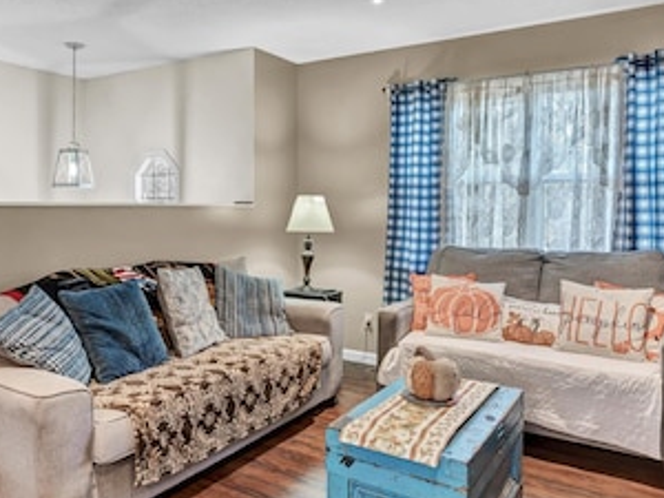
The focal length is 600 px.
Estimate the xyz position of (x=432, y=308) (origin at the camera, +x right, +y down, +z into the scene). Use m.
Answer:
(0.57, 0.34, 3.65)

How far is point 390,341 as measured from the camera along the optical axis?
3.51 meters

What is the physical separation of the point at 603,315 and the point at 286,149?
104 inches

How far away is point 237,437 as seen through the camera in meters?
2.79

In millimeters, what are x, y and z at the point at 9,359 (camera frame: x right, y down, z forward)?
(-1301, 441, 2302)

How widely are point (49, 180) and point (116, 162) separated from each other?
641 millimetres

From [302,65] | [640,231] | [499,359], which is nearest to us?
[499,359]

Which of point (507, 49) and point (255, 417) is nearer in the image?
point (255, 417)

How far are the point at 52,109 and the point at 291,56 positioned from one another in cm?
227

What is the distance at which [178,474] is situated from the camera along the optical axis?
2.51m

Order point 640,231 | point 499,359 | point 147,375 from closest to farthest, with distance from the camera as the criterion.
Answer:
1. point 147,375
2. point 499,359
3. point 640,231

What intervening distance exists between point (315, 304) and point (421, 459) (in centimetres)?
185

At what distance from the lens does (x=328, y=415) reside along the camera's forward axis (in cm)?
366

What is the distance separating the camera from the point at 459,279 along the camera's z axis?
3.70 meters

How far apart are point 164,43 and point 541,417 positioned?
343 cm

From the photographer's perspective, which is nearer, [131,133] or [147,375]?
[147,375]

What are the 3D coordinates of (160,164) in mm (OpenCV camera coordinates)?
(-1480, -723, 4918)

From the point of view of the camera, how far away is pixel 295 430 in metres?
3.37

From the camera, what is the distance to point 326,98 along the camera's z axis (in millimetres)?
4835

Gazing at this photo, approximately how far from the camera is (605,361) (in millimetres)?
3129

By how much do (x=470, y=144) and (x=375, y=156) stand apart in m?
0.75

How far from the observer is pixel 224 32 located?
3995mm
